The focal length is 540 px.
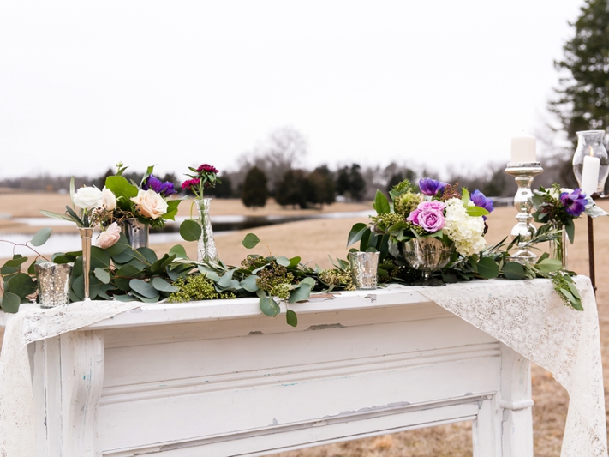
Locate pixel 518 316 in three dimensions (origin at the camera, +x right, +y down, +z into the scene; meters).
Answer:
(0.51, 0.21, 1.31)

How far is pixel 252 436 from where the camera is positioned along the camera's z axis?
46.9 inches

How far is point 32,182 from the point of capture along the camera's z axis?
3301 mm

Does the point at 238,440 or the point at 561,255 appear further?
the point at 561,255

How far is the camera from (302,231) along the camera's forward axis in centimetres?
1068

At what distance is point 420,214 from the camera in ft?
3.73

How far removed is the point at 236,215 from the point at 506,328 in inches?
238

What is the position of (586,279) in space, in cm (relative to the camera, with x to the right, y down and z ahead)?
(73, 13, 142)

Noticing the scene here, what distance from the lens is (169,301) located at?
102cm

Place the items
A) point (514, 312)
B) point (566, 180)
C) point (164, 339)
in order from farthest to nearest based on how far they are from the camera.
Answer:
point (566, 180) > point (514, 312) > point (164, 339)

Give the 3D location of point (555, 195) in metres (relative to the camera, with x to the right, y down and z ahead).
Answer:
(0.65, -0.09, 1.41)

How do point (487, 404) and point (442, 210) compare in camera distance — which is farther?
point (487, 404)

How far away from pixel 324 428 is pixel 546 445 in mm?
1596

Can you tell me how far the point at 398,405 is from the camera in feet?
4.33

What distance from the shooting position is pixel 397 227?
1165 millimetres

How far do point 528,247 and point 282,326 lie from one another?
0.70 metres

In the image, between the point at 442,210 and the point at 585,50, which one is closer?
the point at 442,210

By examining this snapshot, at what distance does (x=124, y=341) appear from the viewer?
105 cm

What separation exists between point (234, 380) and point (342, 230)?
9436 mm

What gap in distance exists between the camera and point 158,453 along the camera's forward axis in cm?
111

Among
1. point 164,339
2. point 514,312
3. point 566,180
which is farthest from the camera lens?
point 566,180

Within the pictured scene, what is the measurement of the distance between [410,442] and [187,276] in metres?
1.72

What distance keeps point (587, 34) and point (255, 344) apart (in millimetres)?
19524
